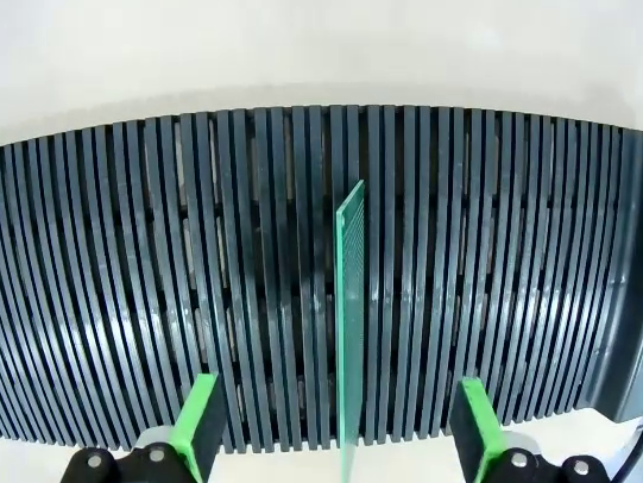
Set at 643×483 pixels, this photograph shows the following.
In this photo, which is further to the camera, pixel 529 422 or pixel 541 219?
pixel 529 422

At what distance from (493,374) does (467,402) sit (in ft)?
0.365

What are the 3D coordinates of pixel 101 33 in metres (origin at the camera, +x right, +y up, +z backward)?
(-0.109, 0.105, -0.175)

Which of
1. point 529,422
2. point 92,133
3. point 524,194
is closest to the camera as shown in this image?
point 92,133

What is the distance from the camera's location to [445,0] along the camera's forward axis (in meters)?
0.183

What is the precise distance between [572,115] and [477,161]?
0.256 feet

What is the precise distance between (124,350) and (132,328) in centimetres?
1.4

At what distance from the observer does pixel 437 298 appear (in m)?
0.199

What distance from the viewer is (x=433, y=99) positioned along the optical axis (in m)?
0.196

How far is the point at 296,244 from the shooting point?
191 millimetres

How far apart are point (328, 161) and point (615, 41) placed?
192 mm

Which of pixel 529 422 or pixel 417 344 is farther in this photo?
pixel 529 422

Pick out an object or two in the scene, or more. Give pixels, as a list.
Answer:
- BCB (352,315)

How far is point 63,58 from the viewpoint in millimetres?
175

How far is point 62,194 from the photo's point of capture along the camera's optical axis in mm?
172

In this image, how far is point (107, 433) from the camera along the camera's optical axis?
0.207 m

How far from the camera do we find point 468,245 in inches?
7.67

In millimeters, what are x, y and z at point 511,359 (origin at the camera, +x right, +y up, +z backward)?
(105, -64, -212)
